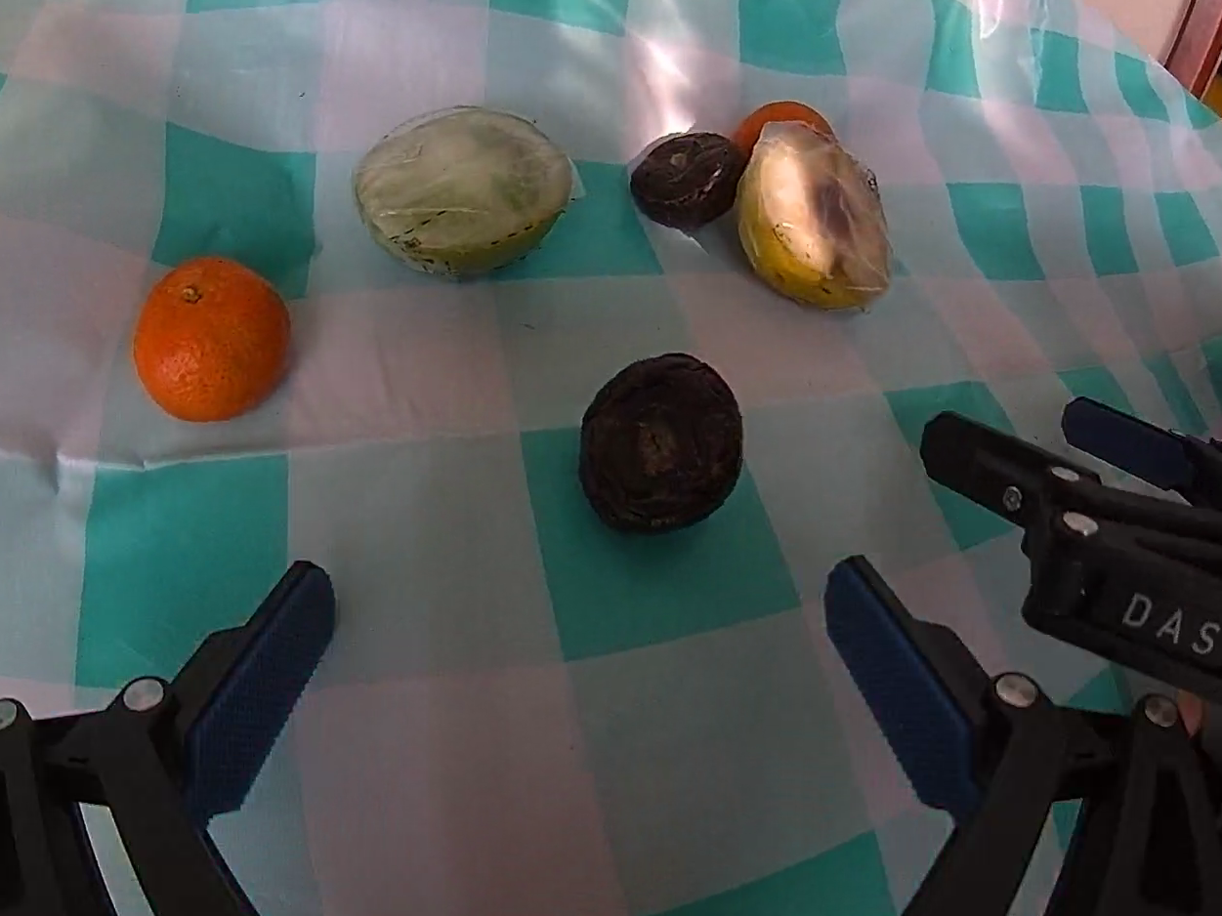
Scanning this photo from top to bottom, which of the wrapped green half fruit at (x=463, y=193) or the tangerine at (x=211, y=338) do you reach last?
The tangerine
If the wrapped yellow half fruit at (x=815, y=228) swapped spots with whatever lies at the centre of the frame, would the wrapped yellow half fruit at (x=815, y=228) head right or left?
Left
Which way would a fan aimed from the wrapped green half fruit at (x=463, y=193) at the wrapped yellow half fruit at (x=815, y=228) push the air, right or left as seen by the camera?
Right
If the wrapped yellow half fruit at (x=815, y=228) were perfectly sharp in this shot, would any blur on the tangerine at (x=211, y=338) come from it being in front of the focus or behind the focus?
In front of the focus
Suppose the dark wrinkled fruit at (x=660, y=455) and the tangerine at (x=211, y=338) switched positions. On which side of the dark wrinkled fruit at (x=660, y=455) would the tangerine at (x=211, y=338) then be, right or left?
Right
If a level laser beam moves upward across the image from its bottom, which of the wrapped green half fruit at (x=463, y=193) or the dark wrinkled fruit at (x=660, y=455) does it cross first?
The dark wrinkled fruit
